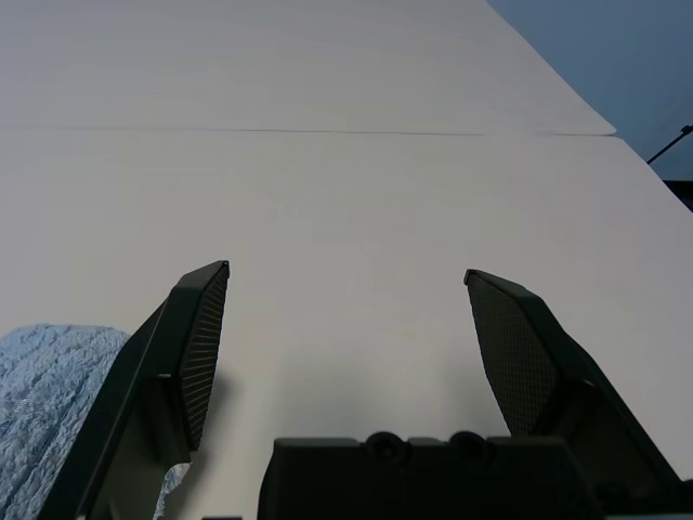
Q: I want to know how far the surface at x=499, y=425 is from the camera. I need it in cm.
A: About 18.1 cm.
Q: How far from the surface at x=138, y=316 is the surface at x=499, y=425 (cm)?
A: Roughly 17.1 cm in a straight line.
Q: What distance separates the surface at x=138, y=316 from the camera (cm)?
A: Around 20.1 cm.
